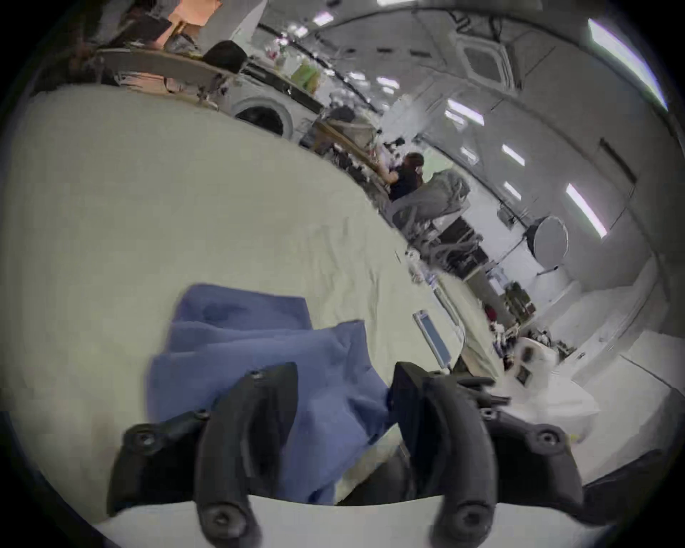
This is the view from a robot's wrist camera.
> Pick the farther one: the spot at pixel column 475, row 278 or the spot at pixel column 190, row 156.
spot at pixel column 475, row 278
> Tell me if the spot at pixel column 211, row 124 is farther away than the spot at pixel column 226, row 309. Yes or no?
yes
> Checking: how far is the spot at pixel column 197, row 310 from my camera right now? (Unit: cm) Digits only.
14.8
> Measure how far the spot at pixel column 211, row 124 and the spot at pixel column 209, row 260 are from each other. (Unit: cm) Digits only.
58.0
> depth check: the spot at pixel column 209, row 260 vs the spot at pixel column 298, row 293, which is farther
spot at pixel column 298, row 293
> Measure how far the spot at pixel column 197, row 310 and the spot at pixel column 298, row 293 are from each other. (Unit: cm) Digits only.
13.2
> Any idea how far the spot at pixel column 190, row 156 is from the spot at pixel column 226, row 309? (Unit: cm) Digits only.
33.0
